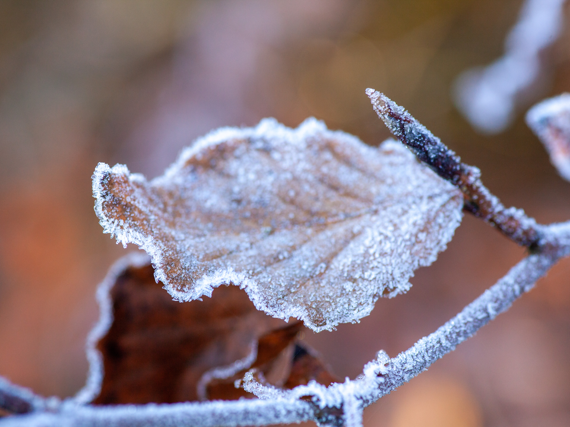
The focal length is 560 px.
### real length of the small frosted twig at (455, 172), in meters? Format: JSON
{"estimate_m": 0.031}

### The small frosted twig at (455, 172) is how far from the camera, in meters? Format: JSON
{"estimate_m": 0.075}

